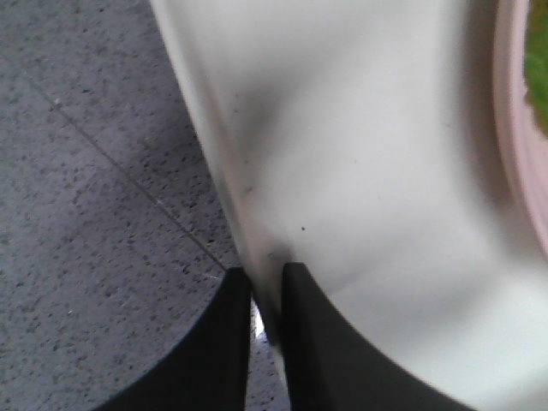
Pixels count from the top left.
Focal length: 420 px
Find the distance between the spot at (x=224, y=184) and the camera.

12.7 centimetres

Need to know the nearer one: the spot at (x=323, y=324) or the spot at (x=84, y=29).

the spot at (x=323, y=324)

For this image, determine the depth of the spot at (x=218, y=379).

6.7 centimetres

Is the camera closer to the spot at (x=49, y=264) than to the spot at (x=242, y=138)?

no

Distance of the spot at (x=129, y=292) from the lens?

24.9 centimetres

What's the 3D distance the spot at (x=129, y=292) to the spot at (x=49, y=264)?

4.9 centimetres

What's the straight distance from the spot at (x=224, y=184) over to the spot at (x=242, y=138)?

1.5 centimetres

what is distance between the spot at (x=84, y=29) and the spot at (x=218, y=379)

24.7 centimetres

